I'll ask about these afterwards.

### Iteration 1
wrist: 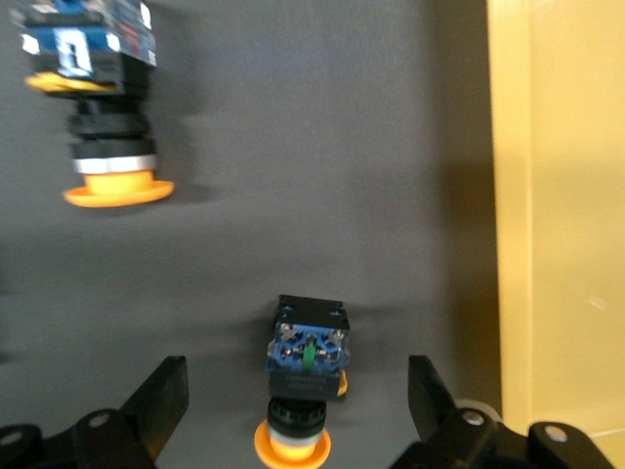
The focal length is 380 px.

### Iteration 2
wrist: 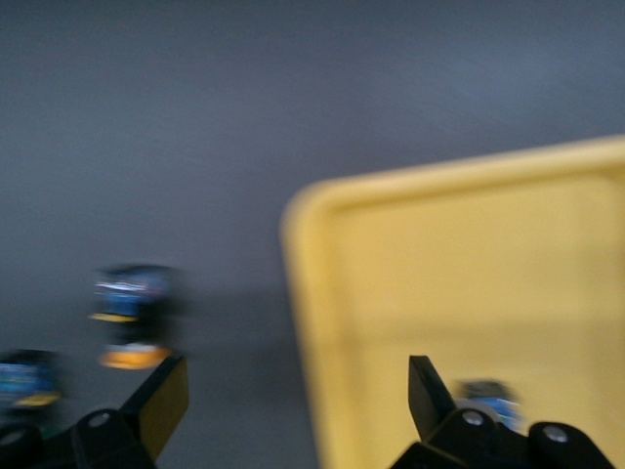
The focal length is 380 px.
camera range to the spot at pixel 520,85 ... 27.6 cm
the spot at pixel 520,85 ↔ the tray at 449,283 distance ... 15.7 cm
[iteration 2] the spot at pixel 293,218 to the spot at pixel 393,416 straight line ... 18.4 cm
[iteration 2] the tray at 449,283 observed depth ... 29.6 cm
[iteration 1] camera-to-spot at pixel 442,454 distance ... 8.4 cm
